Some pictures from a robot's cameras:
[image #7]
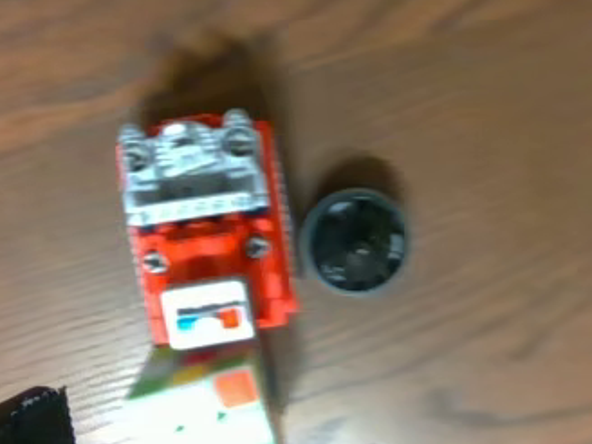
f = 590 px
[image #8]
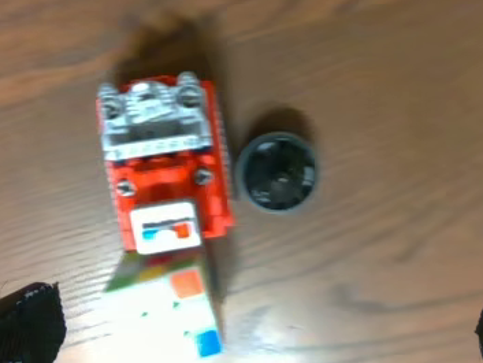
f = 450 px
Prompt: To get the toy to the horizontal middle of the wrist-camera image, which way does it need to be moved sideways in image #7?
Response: right

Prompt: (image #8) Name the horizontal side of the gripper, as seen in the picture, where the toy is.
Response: left

